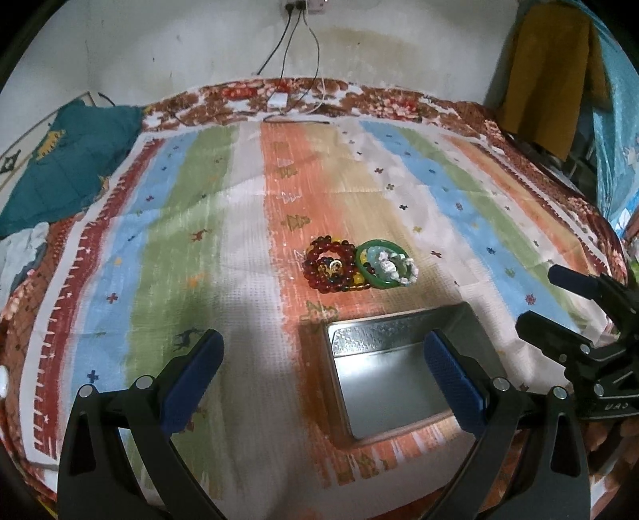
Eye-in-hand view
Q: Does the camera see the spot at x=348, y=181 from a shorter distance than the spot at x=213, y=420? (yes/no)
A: No.
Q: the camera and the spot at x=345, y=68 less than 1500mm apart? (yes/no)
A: Yes.
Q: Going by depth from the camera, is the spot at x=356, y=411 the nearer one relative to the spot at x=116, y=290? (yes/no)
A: Yes.
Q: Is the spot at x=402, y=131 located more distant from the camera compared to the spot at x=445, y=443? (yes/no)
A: Yes.
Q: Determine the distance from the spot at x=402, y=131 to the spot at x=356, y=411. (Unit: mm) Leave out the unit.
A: 793
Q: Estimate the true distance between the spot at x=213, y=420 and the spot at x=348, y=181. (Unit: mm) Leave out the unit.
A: 423
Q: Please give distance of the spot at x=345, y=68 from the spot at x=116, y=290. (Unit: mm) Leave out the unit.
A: 1131
